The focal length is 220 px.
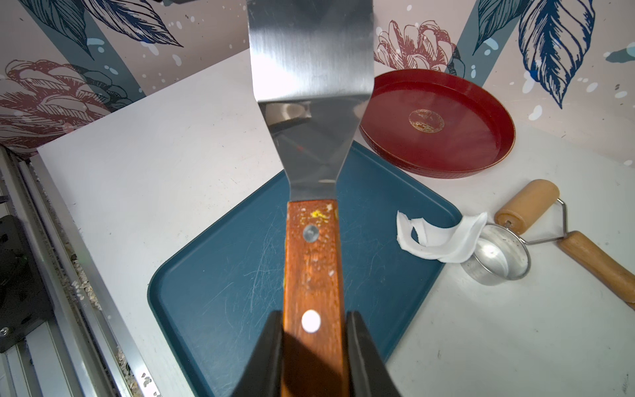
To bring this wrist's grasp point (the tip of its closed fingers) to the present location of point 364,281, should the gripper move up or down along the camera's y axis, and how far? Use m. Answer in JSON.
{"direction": "down", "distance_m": 0.052}

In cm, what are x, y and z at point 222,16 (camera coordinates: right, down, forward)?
(-26.9, -46.6, 61.7)

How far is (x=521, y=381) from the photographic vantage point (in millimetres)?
237

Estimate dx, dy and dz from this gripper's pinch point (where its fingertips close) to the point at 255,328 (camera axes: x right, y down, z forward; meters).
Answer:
(-0.074, 0.093, 0.164)

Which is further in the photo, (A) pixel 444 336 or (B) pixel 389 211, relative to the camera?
(B) pixel 389 211

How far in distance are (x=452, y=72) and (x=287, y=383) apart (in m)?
0.635

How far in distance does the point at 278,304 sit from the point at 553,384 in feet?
1.006

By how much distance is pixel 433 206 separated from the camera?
350mm

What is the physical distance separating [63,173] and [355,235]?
520 millimetres

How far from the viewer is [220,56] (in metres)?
0.668

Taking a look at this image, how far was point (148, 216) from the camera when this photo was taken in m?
0.348

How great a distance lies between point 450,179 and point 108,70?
75.2 centimetres

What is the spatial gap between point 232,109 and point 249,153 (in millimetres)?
143

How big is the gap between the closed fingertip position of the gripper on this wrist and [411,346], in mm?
221

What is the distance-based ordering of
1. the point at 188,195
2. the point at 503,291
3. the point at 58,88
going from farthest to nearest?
1. the point at 58,88
2. the point at 188,195
3. the point at 503,291

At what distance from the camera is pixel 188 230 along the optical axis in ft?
1.101

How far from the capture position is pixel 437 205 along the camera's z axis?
35.1 centimetres

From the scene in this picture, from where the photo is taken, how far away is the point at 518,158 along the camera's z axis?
41.1 cm

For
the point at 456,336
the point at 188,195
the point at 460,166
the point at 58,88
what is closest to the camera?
the point at 456,336

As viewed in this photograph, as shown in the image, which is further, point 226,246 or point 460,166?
point 460,166

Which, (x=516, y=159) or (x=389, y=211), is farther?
(x=516, y=159)

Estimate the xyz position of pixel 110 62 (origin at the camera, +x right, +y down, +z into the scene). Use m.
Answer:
(-0.468, -0.280, 0.499)

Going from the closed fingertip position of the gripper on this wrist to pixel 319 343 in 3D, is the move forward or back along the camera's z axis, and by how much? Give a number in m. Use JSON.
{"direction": "back", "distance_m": 0.024}

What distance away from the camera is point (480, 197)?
0.365 metres

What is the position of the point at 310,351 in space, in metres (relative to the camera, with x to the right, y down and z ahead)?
(-0.003, 0.046, 0.070)

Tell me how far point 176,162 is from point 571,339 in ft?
2.014

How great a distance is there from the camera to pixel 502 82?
466mm
